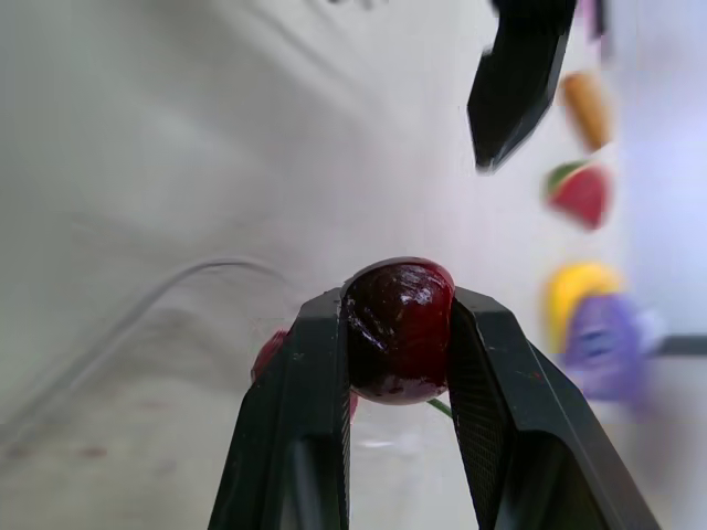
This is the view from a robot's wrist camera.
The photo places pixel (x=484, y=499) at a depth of 0.07 metres.
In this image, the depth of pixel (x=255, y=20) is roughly 0.27 metres.
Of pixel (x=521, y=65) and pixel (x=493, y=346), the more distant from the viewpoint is pixel (x=521, y=65).
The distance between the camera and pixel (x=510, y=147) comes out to 0.16 metres.
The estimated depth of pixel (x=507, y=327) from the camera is 0.07 metres.
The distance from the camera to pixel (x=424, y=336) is 0.08 metres.
